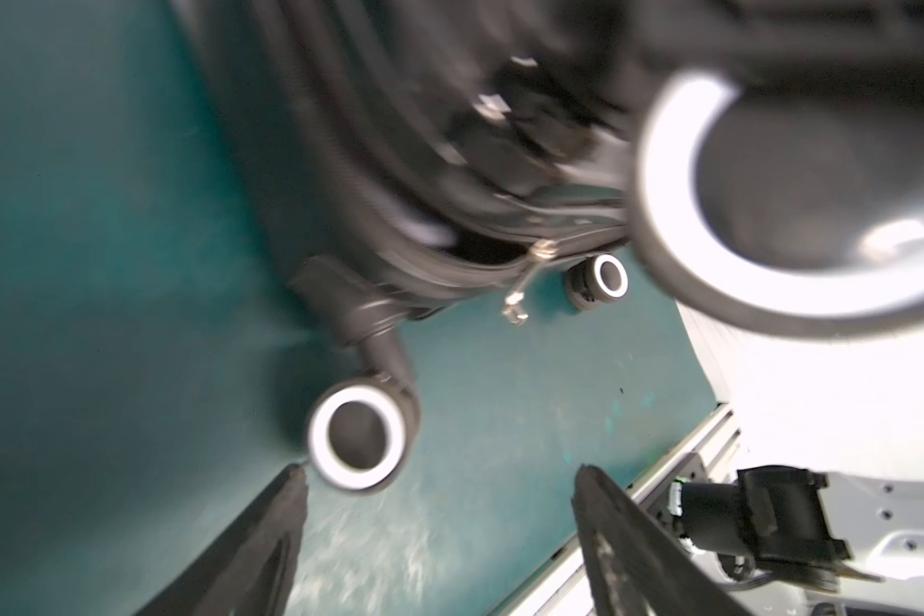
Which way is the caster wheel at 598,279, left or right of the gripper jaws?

Pretty sure it's right.

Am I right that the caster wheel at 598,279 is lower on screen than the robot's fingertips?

No.

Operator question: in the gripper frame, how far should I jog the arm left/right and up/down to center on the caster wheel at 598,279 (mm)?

It's 163 mm right and 74 mm down in the gripper's frame.

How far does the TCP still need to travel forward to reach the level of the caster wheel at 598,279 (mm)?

Estimated 280 mm.

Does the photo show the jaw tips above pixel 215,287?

No.

